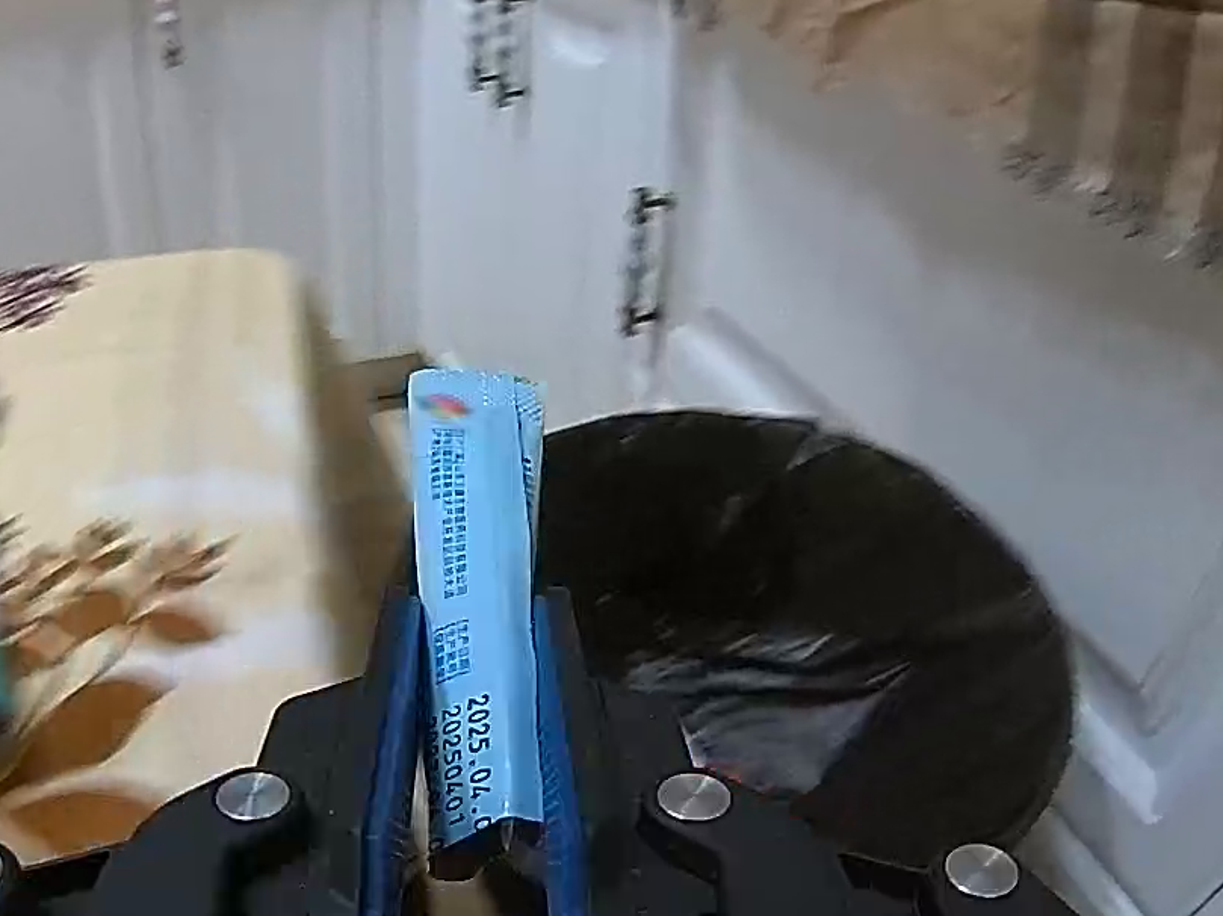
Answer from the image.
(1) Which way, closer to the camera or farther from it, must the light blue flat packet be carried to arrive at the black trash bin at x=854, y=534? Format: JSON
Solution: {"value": "farther"}
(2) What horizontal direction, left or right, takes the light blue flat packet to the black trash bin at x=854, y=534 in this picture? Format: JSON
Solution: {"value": "right"}
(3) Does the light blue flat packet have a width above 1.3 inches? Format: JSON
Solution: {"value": false}
